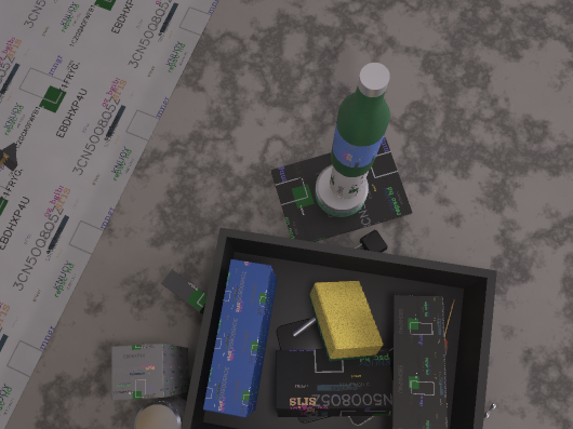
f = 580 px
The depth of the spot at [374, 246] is 95.2 cm.
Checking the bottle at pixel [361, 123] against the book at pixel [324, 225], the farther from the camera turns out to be the book.
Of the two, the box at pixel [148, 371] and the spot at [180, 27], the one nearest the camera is the box at pixel [148, 371].
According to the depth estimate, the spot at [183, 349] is 88.8 cm from the camera.
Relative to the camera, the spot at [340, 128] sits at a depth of 69.1 cm.
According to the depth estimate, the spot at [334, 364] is 85.0 cm from the camera.
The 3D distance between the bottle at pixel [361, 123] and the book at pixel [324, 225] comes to 33.3 cm.
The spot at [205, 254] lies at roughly 97.0 cm from the camera.
